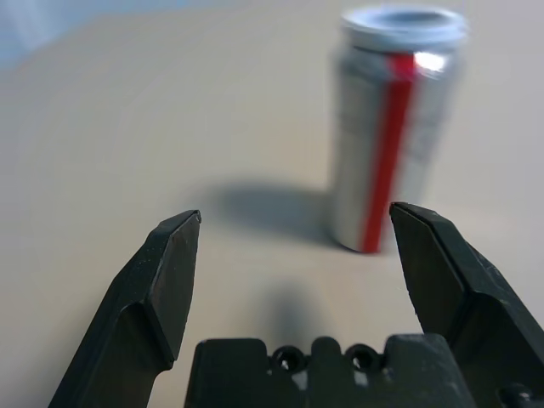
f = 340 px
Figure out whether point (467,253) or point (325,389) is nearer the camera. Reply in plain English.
Point (325,389) is the nearer one.
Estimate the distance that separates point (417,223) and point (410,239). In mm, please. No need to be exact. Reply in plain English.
About 6 millimeters, straight-line.
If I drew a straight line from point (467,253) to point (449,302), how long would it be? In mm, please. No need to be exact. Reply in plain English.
roughly 13 millimeters
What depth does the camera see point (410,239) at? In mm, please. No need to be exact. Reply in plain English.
Close to 103 millimeters.
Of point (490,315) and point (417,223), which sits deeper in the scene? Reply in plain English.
Probably point (417,223).
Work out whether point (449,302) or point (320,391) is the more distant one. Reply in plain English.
My answer is point (449,302).
